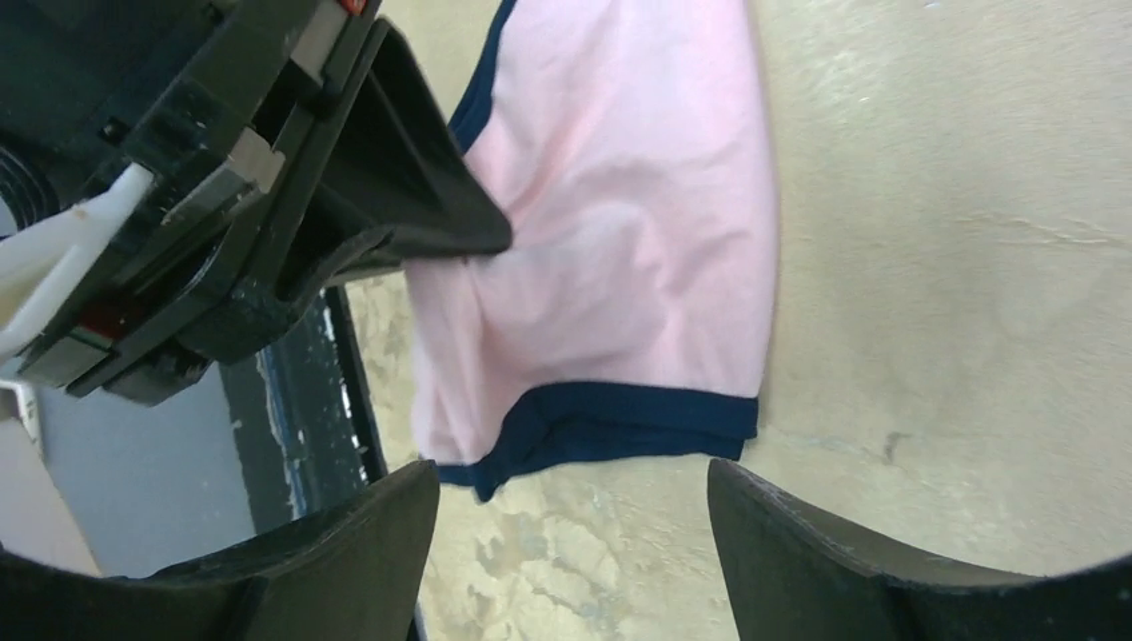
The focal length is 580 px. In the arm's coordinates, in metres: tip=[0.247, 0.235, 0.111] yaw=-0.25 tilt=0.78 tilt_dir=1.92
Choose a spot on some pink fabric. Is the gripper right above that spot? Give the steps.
Pink fabric: at (618, 154)
Going straight down, the gripper lands at: (685, 392)
Gap right in the picture ≈ -0.028 m
Gap up in the picture ≈ 0.094 m
Picture right, in the arm's axes = (cos(yaw), sin(yaw)) = (cos(-0.25), sin(-0.25)) = (0.969, -0.247)
Picture up, in the arm's axes = (-sin(yaw), cos(yaw)) = (0.247, 0.969)
Move = gap right × picture right + gap up × picture up = -0.028 × (0.969, -0.247) + 0.094 × (0.247, 0.969) = (-0.004, 0.098) m
New position = tip + move = (0.247, 0.235) + (-0.004, 0.098) = (0.243, 0.333) m
Distance to move = √((-0.004)² + 0.098²) = 0.098 m
Lined up (within 0.02 m)? 0.098 ≥ 0.02, so no
